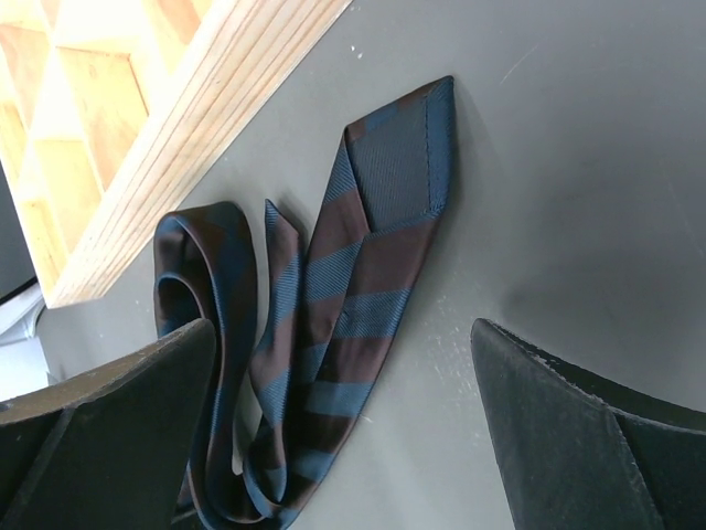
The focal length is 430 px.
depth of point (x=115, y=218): 279 mm
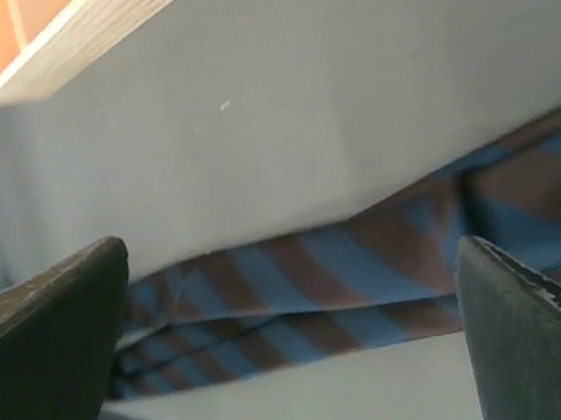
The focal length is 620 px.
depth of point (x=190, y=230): 365 mm
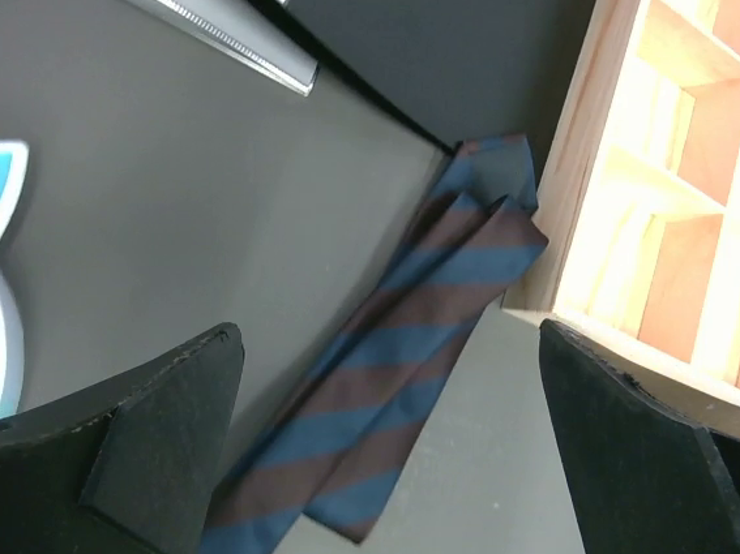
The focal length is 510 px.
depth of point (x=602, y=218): 343 mm
